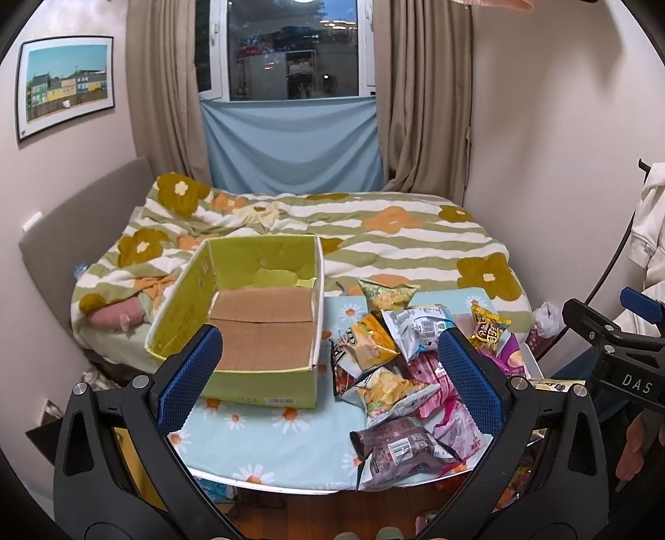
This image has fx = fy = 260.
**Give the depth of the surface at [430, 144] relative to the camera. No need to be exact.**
1.4 metres

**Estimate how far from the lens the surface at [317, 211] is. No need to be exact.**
1.3 metres

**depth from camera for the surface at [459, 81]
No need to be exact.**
1.2 metres

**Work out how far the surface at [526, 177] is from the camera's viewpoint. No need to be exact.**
0.9 metres

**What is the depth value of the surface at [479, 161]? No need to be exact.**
1.3 metres

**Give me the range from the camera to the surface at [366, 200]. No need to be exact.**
1.3 metres

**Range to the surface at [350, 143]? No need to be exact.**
1.6 metres

